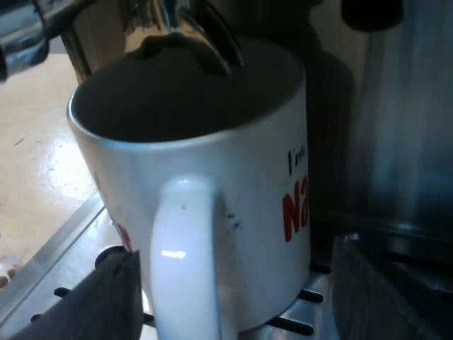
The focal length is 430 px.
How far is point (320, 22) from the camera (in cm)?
15.6
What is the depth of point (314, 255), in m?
0.199
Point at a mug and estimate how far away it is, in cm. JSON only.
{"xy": [195, 156], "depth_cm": 12.1}
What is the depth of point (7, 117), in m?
0.487
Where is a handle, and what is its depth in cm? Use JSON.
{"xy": [187, 312], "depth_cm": 10.6}
